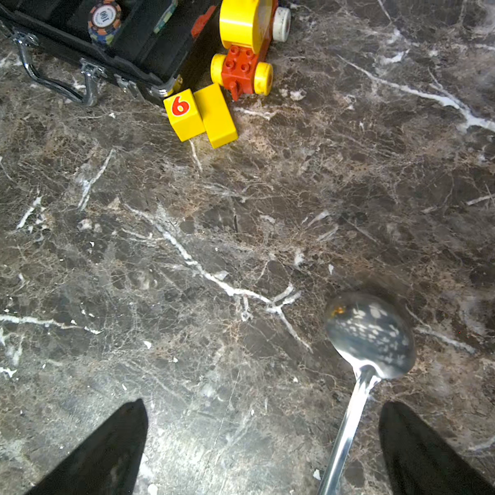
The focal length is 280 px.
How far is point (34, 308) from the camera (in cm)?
27.8
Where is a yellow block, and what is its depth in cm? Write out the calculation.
Location: (218, 121)
Endpoints: (205, 88), (225, 143)
Span in pixels = sqrt((225 - 205)^2 + (143 - 88)^2) = 59 px
Physical span: about 6.2 cm
Distance = focal length * physical span / span in pixels = 280 * 6.2 / 59 = 29.4 cm
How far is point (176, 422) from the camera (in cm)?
24.3
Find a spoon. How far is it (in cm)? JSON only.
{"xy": [368, 332], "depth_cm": 21.4}
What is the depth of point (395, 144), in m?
0.273
